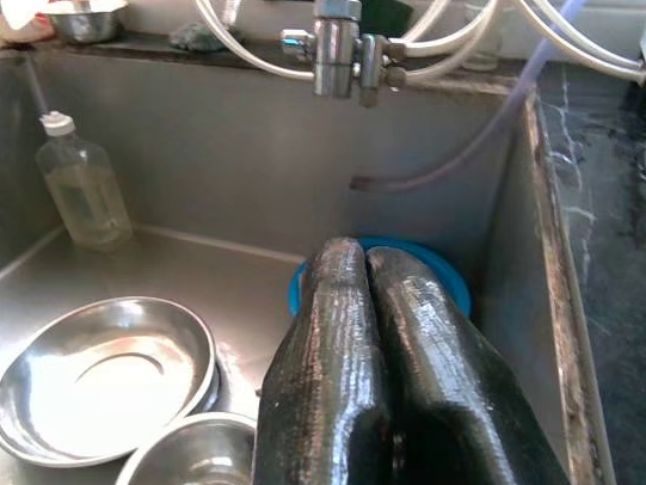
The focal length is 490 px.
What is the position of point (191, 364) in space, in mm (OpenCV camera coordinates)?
(-119, 111, 432)

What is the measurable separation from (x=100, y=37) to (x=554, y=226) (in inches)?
19.16

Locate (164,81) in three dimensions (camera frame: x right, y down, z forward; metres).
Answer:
(-0.165, -0.167, 0.490)

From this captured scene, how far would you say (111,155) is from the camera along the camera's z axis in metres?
0.571

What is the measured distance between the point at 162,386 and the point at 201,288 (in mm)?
139

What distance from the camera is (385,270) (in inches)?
3.26

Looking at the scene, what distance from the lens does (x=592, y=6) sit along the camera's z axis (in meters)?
0.362

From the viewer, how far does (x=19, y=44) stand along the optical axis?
1.690 feet

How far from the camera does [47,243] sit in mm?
583

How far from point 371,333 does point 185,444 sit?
325mm

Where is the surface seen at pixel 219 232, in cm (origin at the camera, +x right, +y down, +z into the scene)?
(-12.9, -1.2, 59.1)

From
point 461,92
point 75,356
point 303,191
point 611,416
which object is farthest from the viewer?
point 303,191

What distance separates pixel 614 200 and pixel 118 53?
0.478 meters

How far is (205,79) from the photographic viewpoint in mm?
471

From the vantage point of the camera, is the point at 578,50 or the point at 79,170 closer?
the point at 578,50

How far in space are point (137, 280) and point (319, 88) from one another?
374mm

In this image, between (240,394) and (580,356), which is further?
(240,394)

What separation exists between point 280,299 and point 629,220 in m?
0.363

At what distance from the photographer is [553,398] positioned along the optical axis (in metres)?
0.154

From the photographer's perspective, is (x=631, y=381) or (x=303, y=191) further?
(x=303, y=191)

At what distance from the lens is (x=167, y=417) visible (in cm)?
39.8

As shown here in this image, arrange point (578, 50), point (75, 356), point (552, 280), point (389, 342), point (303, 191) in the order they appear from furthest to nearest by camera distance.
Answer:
point (303, 191)
point (75, 356)
point (578, 50)
point (552, 280)
point (389, 342)

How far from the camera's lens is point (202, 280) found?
54.8 cm
